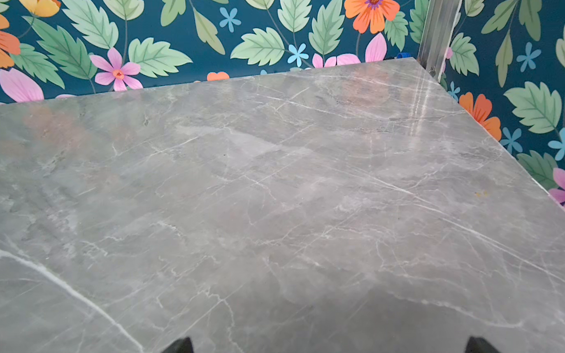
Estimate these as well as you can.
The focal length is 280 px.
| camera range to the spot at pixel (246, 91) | 38.8 centimetres. |
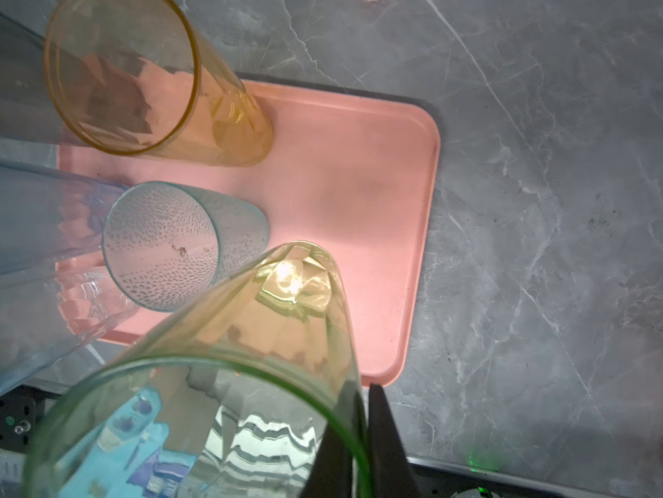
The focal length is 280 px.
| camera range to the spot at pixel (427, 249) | 27.8 centimetres. |
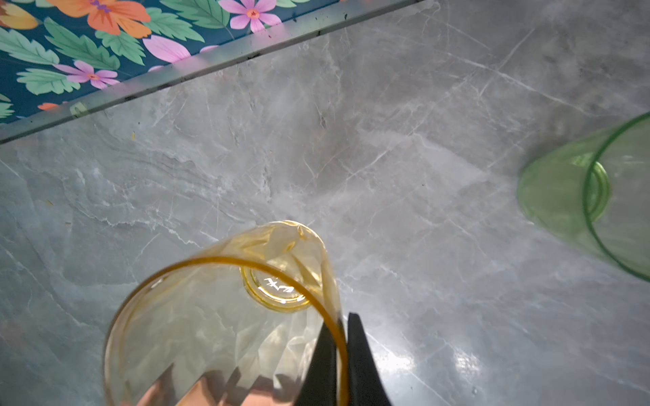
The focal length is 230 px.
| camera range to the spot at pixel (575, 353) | 19.8 centimetres. |
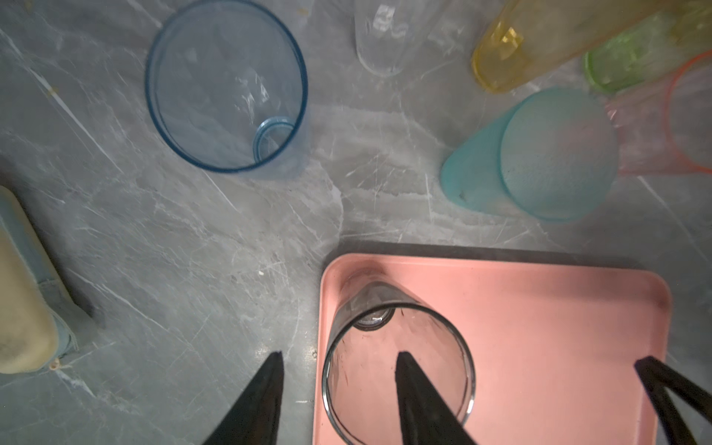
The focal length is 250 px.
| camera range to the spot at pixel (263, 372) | 8.1 centimetres. |
